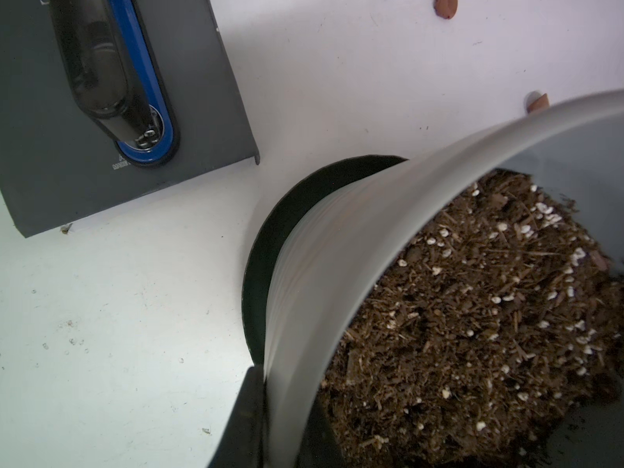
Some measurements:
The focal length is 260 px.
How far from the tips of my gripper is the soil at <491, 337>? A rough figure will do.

Around 15 cm.

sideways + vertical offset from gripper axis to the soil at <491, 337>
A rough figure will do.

13 cm right, then 4 cm down.

